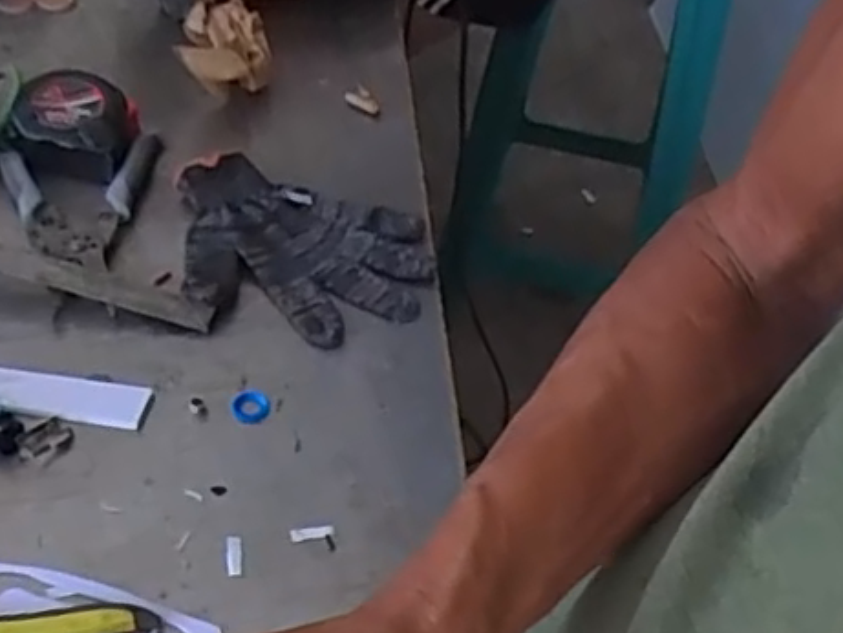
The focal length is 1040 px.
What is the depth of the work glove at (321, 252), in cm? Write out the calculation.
Edge pixels: (179, 189), (435, 283)
Physical size ≈ 19.2 cm
Size in pixels = √((435 − 179)² + (283 − 189)²) = 273 px
Depth = focal length × physical size ÷ size in pixels = 1040 × 19.2 ÷ 273 = 73.1 cm
